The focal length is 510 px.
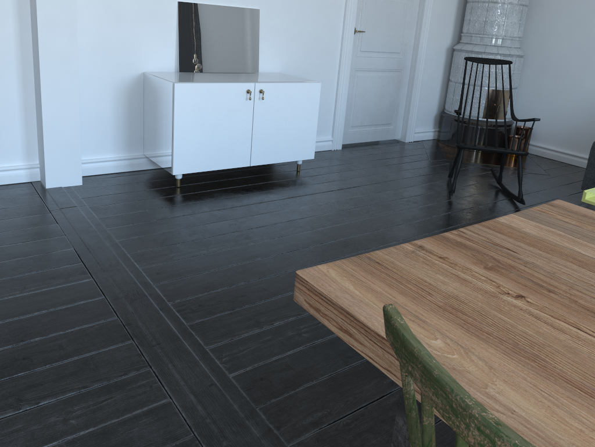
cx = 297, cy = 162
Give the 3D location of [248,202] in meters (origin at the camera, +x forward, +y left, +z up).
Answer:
(3.37, 0.32, -0.27)

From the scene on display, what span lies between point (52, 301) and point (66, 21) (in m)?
1.81

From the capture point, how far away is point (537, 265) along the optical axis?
3.68 ft

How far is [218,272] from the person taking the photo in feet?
8.01

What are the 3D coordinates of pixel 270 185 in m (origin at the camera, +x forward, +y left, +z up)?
(3.75, 0.20, -0.17)

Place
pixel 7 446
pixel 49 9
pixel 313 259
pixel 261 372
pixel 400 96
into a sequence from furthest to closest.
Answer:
1. pixel 400 96
2. pixel 49 9
3. pixel 313 259
4. pixel 261 372
5. pixel 7 446

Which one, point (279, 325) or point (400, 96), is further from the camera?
point (400, 96)

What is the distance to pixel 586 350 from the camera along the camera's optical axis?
2.71 ft

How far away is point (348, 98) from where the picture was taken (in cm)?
500

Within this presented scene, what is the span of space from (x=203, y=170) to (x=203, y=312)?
1572mm

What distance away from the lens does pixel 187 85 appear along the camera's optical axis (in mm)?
3312

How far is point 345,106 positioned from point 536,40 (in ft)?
7.34

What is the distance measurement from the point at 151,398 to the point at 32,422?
335mm

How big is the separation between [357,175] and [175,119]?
159 cm

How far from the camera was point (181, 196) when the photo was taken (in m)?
3.39

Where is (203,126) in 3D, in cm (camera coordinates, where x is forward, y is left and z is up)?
(346, 63, 24)

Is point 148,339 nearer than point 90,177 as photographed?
Yes

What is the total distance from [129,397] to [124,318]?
1.46 ft

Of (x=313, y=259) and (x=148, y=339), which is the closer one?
(x=148, y=339)

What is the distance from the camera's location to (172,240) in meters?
2.73

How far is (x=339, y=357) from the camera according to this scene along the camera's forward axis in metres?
1.89

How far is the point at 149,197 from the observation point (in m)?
3.32

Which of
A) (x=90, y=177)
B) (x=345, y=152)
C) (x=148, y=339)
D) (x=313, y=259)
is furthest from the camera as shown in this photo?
(x=345, y=152)
